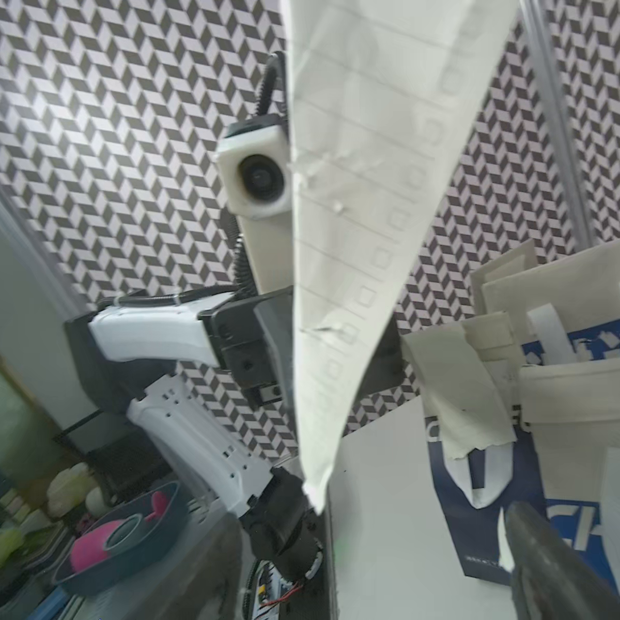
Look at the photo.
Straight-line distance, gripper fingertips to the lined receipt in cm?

Around 10.2 centimeters to the lined receipt.

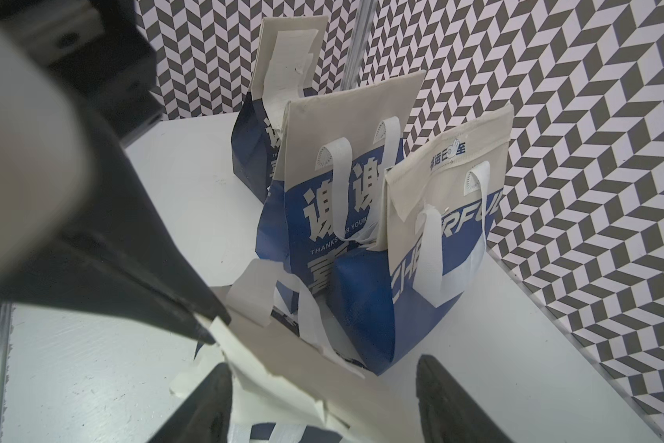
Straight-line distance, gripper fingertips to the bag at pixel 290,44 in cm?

Around 34.4 centimeters to the bag at pixel 290,44.

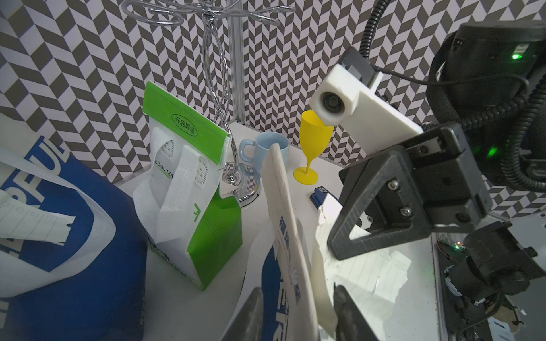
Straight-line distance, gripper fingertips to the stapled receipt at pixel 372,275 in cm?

Around 7.2 centimeters to the stapled receipt at pixel 372,275.

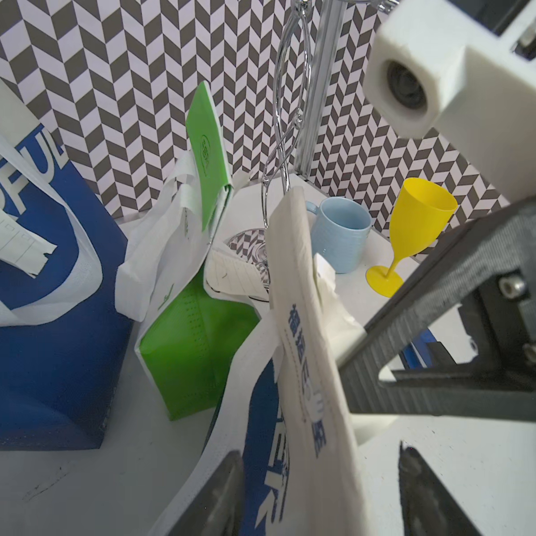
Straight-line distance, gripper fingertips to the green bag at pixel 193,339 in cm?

Around 17.8 centimeters to the green bag at pixel 193,339.

